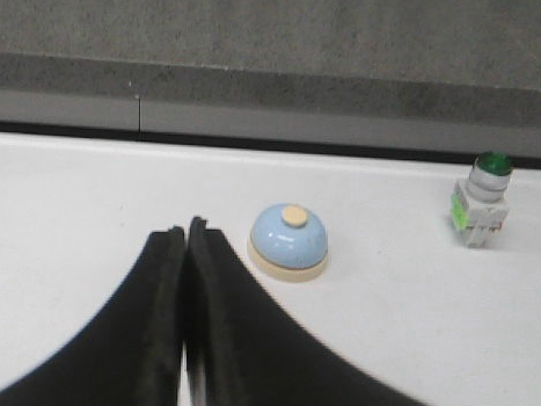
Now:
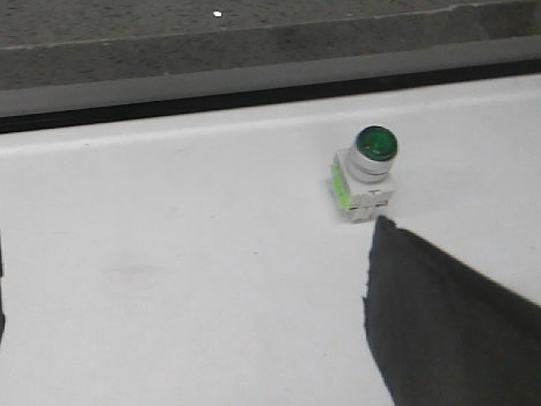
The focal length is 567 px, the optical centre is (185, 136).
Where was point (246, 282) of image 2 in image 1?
[370, 273]
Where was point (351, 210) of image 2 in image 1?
[467, 230]
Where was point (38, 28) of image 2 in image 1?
[232, 59]
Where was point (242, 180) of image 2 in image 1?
[370, 206]
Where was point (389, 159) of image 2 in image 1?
[506, 175]
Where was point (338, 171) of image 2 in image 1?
[458, 196]
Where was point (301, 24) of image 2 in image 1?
[433, 83]
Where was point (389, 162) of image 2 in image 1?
[505, 179]
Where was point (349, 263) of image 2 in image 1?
[464, 278]
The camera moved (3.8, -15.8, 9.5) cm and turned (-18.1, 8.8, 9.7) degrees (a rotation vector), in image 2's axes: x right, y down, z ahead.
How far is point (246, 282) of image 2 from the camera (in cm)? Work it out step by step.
Same point in image 1: (370, 273)
Lens distortion: small
With the camera's turn undone = (370, 273) rotated by (18.1, -8.8, -9.7) degrees = (279, 66)
Shift in y = 66 - 282 = -216 px
Pixels from centre = 66 - 136 = -70 px
Depth = (focal length * move down - pixels from centre * move ahead) / shift = (567 * (-15.8) - (-70) * 9.5) / (-216) = (-8958.6 - (-665)) / (-216) = -8293.6 / (-216) = 38.4 cm
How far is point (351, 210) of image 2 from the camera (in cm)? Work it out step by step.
Same point in image 1: (467, 230)
Lens distortion: small
With the camera's turn undone = (467, 230) rotated by (18.1, -8.8, -9.7) degrees = (364, 10)
Shift in y = 10 - 210 = -200 px
Pixels from centre = 10 - 136 = -126 px
Depth = (focal length * move down - pixels from centre * move ahead) / shift = (567 * (-15.8) - (-126) * 9.5) / (-200) = (-8958.6 - (-1197)) / (-200) = -7761.6 / (-200) = 38.8 cm
